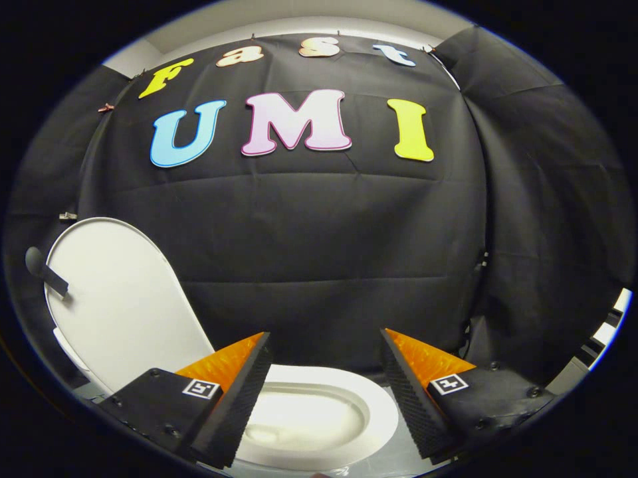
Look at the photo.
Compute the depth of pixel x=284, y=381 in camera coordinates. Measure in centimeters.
Pixel x=284, y=381 is at a depth of 36.2 centimeters.
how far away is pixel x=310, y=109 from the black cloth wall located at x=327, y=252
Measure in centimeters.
As the crow flies, the black cloth wall located at x=327, y=252 to pixel x=310, y=109 is 57.2 centimeters.
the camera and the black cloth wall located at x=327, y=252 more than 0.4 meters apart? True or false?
true
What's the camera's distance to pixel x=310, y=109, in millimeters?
Pixel x=310, y=109 sits 637 millimeters from the camera.
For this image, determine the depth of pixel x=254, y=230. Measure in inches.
Pixel x=254, y=230 appears at a camera distance of 25.5 inches.
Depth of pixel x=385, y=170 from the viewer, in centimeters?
The camera sees pixel x=385, y=170 at a depth of 66.6 centimeters.
